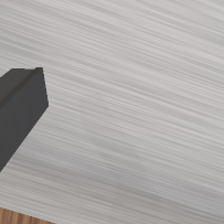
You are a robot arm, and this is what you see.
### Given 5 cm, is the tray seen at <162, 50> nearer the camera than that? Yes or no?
no

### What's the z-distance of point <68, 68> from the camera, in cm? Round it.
13 cm

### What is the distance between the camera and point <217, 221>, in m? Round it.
0.15 m

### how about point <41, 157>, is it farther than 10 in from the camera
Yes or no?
no

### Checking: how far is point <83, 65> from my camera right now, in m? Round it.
0.12 m

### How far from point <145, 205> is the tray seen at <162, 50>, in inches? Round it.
3 in

